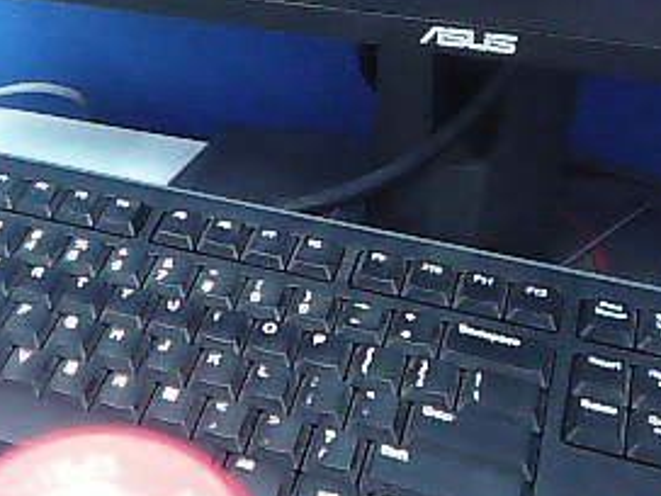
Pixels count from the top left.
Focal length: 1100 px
<question>Distance between point (130, 307) and point (358, 127) please
Measure in cm. Number only.</question>
<answer>18.4</answer>
<question>What's the z-distance of point (518, 203) from the camera? Measure in cm. Number only.</question>
<answer>44.4</answer>
<question>For this photo, is point (3, 198) or point (49, 96) closer to the camera?</question>
<answer>point (3, 198)</answer>
<question>What's the length of the vector from point (477, 485) to point (3, 198)? Measure in cm. Number only.</question>
<answer>22.3</answer>
<question>Give me the depth of point (477, 485). Measure in cm. Number only.</question>
<answer>36.5</answer>
